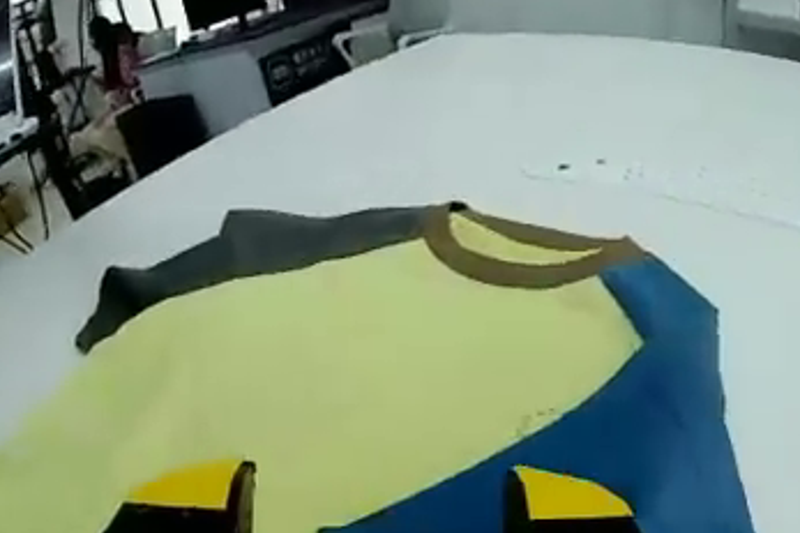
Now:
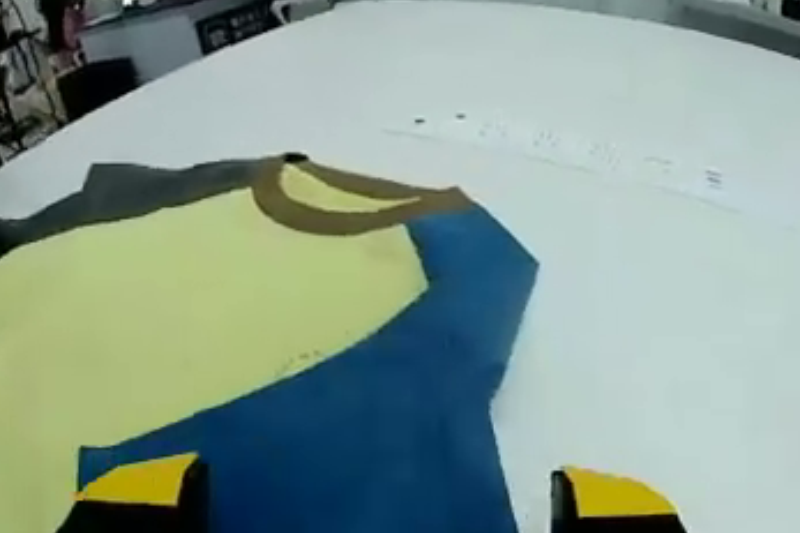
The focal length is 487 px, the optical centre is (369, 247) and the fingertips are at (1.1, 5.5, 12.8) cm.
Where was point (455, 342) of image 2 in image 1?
[684, 399]
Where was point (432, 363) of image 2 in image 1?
[670, 421]
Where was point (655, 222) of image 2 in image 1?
[792, 260]
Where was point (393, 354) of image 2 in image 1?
[632, 411]
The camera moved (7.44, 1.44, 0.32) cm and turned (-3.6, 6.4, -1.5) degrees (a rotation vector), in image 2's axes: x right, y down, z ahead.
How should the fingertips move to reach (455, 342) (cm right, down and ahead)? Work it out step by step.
Same point in image 1: (684, 399)
Lens distortion: too large to triangulate
Estimated depth ≈ 18.8 cm
Right of the camera ≈ 3.4 cm
Down from the camera ≈ 3.8 cm
Offset = (right, down, depth) - fingertips = (3.4, 3.8, 18.8) - (1.1, 5.5, 12.8) = (2.3, -1.7, 6.0) cm
Between the fingers? no
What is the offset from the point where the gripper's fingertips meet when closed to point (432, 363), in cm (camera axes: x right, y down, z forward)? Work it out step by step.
Same point in image 1: (670, 421)
Lens distortion: too large to triangulate
Estimated depth ≈ 17.9 cm
Right of the camera ≈ 2.4 cm
Down from the camera ≈ 4.4 cm
Offset = (right, down, depth) - fingertips = (2.4, 4.4, 17.9) - (1.1, 5.5, 12.8) = (1.3, -1.1, 5.1) cm
Between the fingers? no
